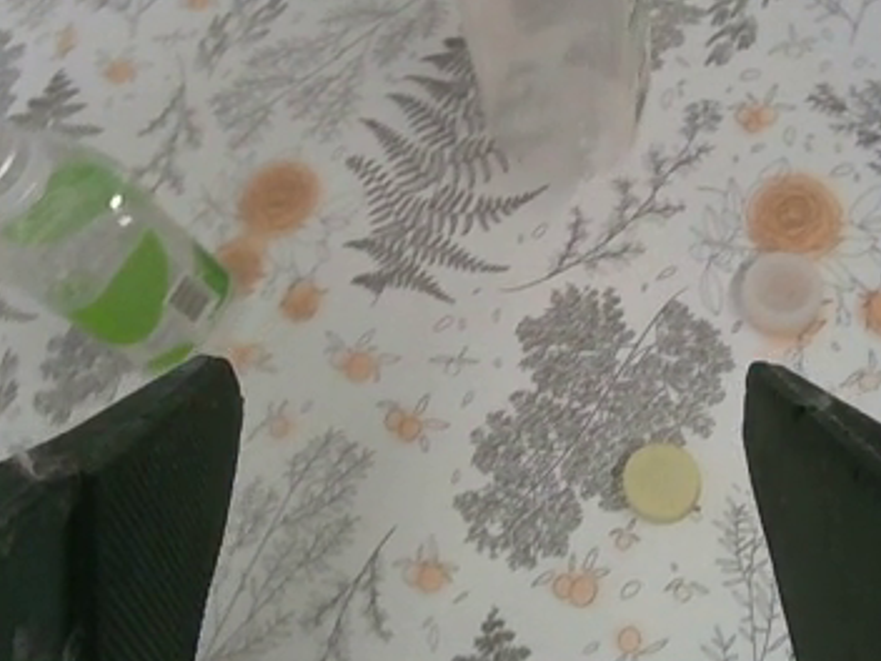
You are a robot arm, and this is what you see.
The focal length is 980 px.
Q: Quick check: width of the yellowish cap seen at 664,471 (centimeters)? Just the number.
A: 2.8
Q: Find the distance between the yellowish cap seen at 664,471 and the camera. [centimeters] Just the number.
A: 37.6
